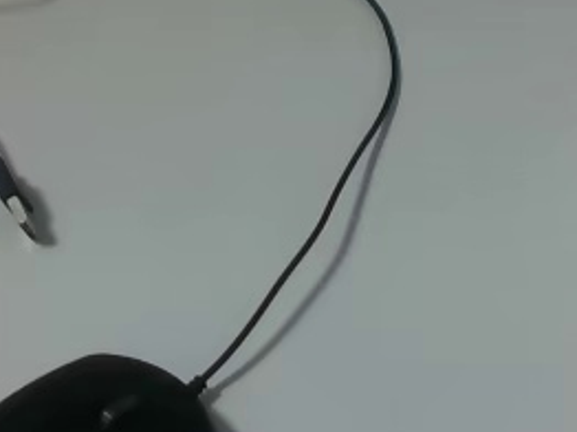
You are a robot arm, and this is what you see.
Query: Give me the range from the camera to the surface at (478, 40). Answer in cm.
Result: 53.4 centimeters
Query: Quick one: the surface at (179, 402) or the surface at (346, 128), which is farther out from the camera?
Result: The surface at (346, 128)
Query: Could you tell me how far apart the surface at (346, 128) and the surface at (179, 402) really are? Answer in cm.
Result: 15.0 centimeters
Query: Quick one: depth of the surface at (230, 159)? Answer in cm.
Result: 49.8 centimeters
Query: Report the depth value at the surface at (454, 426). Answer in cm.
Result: 42.1 centimeters
